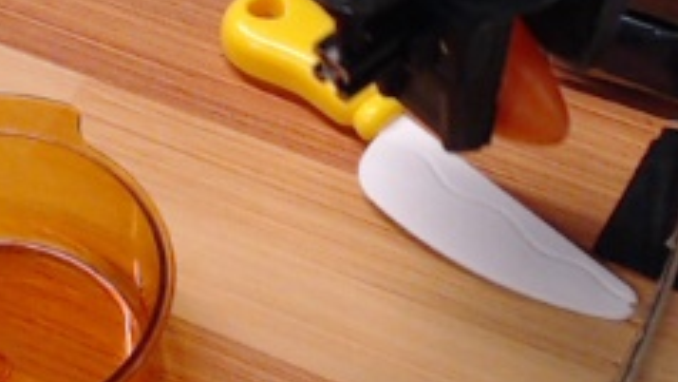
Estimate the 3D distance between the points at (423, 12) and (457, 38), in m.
0.009
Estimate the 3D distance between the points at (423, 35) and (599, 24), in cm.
5.7
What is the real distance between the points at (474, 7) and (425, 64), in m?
0.017
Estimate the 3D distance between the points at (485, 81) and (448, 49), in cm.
1.9
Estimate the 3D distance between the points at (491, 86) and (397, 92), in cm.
2.9
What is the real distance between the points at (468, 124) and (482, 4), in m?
0.034
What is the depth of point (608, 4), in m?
0.369
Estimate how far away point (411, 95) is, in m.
0.372
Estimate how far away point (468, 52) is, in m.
0.334
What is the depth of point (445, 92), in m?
0.343
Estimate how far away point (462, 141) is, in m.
0.361
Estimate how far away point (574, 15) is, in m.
0.377
